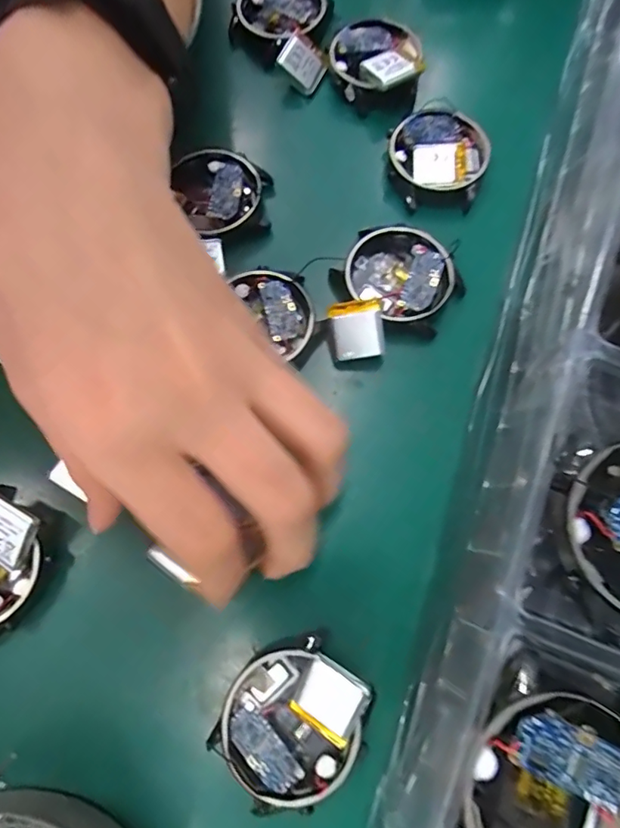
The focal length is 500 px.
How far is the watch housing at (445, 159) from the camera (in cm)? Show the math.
Edge pixels: (439, 107), (439, 203)
Physical size ≈ 4.4 cm
Apparent size = 203 - 107 = 96 px
Depth = focal length · physical size / apparent size = 500 · 4.4 / 96 = 22.9 cm
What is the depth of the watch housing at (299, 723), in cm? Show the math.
Edge pixels: (372, 690), (255, 811)
Physical size ≈ 5.5 cm
Apparent size = √((372 - 255)² + (811 - 690)²) = 168 px
Depth = focal length · physical size / apparent size = 500 · 5.5 / 168 = 16.4 cm
